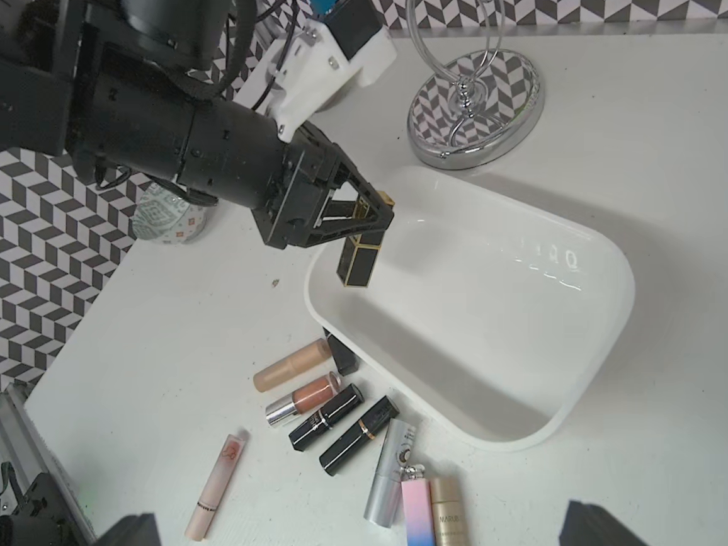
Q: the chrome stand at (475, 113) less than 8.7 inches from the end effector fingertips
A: no
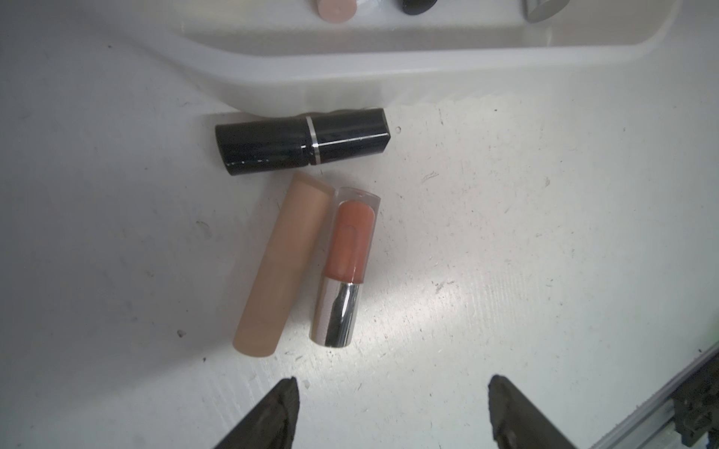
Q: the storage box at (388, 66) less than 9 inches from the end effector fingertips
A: yes
